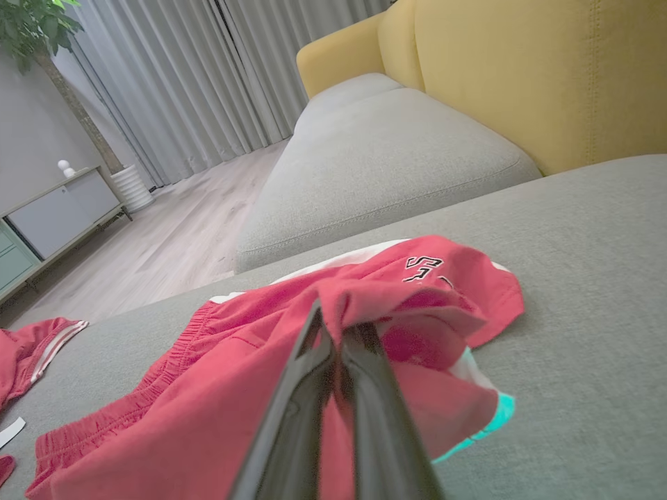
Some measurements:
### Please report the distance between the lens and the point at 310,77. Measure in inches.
~101.4 in

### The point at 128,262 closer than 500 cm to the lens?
yes

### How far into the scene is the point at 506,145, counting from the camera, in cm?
~58.6 cm

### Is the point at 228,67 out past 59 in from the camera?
yes

